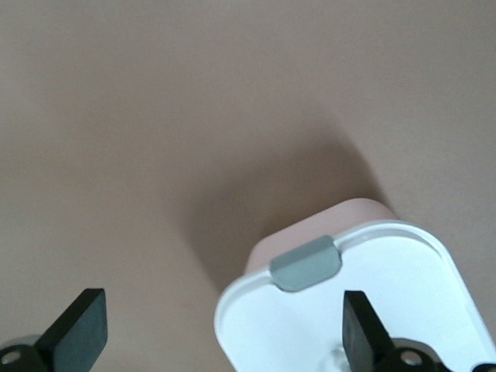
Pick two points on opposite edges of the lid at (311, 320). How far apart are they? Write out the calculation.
True span ≈ 23.9 cm
Edge pixels: (218, 338), (467, 291)
Span in the image = sqrt((467 - 218)^2 + (338 - 291)^2) = 253 px
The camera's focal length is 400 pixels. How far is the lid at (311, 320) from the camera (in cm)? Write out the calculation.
Distance = focal length * true span / span in the image = 400 * 23.9 / 253 = 37.8 cm
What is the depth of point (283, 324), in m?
0.385
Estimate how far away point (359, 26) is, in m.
0.452
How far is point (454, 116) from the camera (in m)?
0.468
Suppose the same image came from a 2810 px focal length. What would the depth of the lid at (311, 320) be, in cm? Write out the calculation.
Distance = focal length * true span / span in the image = 2810 * 23.9 / 253 = 265.5 cm
